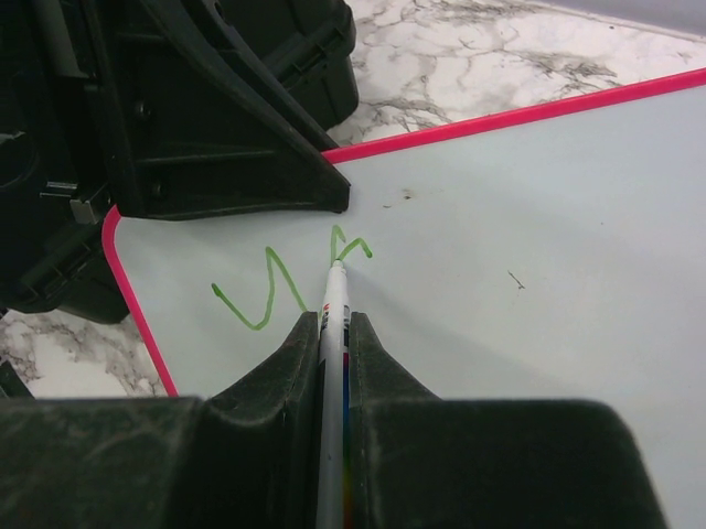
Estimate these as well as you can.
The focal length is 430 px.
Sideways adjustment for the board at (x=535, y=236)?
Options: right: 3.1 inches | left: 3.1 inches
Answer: right: 3.1 inches
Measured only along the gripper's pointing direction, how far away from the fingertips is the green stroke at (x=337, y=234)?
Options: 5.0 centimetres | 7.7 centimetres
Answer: 5.0 centimetres
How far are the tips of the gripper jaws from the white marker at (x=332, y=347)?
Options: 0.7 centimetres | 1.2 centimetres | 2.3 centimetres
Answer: 2.3 centimetres
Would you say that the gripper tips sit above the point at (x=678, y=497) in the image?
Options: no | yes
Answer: yes
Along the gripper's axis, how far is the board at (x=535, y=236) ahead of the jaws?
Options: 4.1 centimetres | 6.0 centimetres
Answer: 4.1 centimetres
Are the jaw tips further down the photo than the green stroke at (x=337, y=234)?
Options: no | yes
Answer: yes
